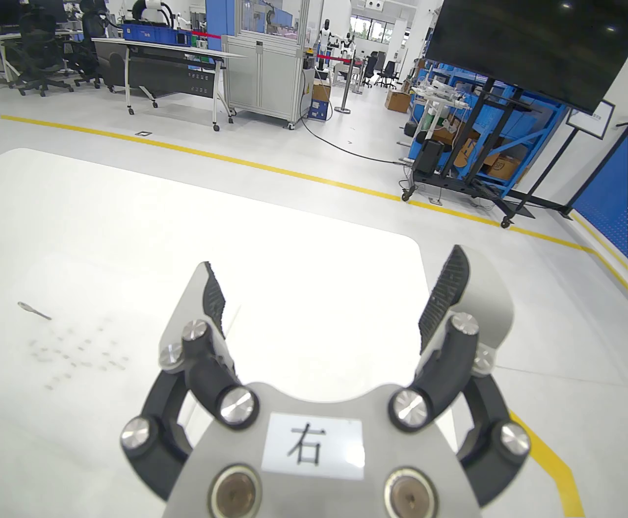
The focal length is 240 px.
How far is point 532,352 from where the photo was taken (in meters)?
1.129

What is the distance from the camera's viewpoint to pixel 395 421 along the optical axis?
52mm

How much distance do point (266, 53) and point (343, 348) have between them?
352.9 centimetres

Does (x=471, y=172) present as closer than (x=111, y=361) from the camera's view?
No

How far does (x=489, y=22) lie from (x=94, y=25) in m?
4.694

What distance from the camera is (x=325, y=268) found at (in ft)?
1.317

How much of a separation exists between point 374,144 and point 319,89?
131.9cm

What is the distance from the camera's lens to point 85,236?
0.359 metres

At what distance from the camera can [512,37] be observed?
56.26 inches

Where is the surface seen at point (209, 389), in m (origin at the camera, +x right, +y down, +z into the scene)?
(-0.031, 0.041, 0.065)

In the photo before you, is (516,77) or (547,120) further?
(547,120)

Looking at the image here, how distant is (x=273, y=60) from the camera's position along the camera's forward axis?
109.86 inches

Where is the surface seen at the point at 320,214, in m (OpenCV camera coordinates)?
(0.039, -0.254, 1.851)

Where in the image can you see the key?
[31,309]

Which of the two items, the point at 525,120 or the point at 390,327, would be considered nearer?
the point at 390,327

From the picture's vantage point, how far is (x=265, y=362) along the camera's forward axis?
10.85 inches

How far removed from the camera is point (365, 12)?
18.194 feet

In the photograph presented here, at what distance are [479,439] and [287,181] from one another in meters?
2.207
